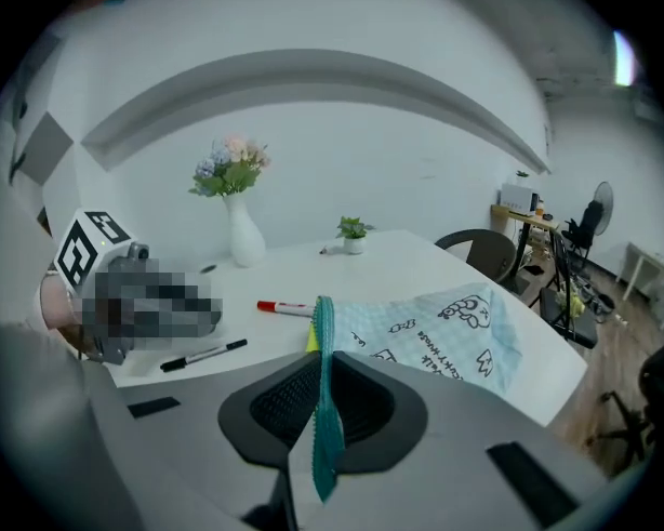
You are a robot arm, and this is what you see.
[INFO] viewer distance to the slim black pen located at (203, 355) (millimeters): 168
[INFO] 3D distance between the surface at (429, 276) and the slim black pen located at (203, 355) (millimeters): 387
[INFO] more remote of the surface at (429, 276) and the surface at (422, 150): surface at (422, 150)
[INFO] d(the surface at (422, 150), the surface at (480, 252)) (millimeters): 700
[INFO] the surface at (295, 326) camera depth (millimeters): 216
[INFO] camera range to the surface at (208, 246) (millimeters): 611
[INFO] dist the surface at (295, 326) to the surface at (208, 246) (millimeters): 650
[INFO] depth of the surface at (408, 182) (millimeters): 796
